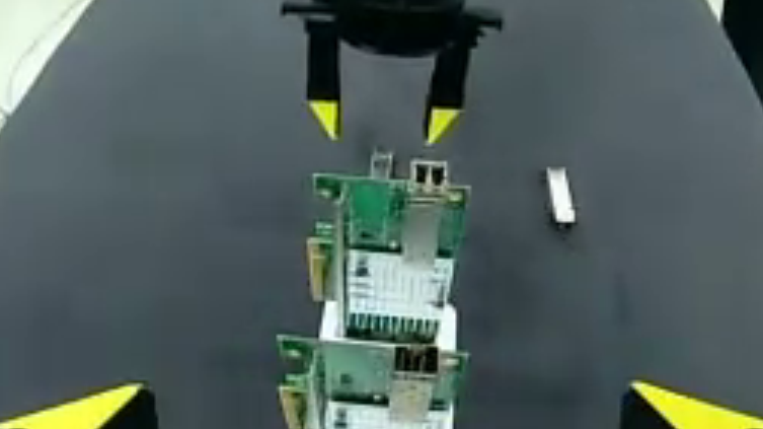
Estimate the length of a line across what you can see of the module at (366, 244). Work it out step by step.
Actual size ≈ 6.5 cm
Edge pixels: (312, 239), (457, 253)
Apparent size = sqrt((457 - 312)^2 + (253 - 239)^2) = 146 px
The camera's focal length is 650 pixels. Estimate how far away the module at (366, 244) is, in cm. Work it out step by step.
Depth = focal length * actual size / apparent size = 650 * 6.5 / 146 = 28.9 cm
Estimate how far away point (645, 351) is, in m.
0.37
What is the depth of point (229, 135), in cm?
48.2
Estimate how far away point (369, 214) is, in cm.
26.9
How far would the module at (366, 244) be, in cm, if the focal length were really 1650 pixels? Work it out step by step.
Depth = focal length * actual size / apparent size = 1650 * 6.5 / 146 = 73.5 cm
